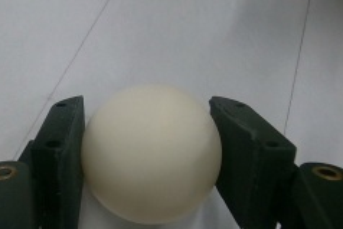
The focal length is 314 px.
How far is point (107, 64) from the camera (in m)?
0.126
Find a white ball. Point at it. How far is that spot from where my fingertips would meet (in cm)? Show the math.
Where the fingertips would meet: pixel (140, 136), depth ≈ 10.8 cm
White ball: pixel (150, 151), depth ≈ 6.7 cm
Forward = object depth - fingertip depth = 6.7 - 10.8 = -4.1 cm
Right of the fingertips ≈ 0.0 cm
Down from the fingertips ≈ 0.5 cm
Distance = √(forward² + right² + down²) = √((-4.1)² + 0.0² + 0.5²) = 4.1 cm
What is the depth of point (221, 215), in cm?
11.3
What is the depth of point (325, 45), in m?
0.161
